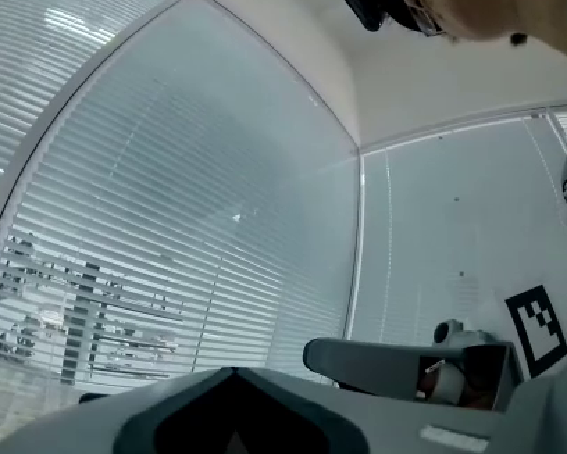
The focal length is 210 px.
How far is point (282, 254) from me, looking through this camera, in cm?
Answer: 68.0 centimetres
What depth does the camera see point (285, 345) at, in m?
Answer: 0.636 metres
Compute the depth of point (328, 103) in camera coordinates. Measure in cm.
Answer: 115.1 centimetres
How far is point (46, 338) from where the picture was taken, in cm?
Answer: 18.4 centimetres
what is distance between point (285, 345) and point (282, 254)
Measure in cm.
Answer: 30.6 centimetres
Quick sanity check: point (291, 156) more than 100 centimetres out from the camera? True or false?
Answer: False
